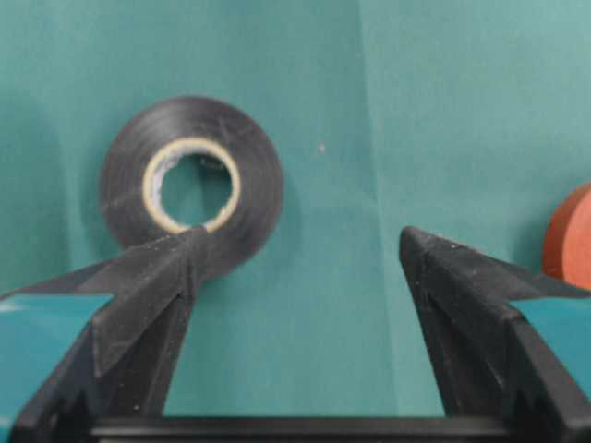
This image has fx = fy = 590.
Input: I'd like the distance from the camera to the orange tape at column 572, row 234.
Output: Roughly 22.5 centimeters.
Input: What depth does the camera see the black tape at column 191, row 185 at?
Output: Roughly 24.0 centimeters.
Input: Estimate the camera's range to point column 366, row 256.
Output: Roughly 24.1 centimeters.
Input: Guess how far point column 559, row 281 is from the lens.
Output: Roughly 11.2 centimeters.
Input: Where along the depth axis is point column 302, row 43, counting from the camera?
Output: Roughly 24.8 centimeters.
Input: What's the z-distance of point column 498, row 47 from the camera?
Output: Roughly 25.0 centimeters.
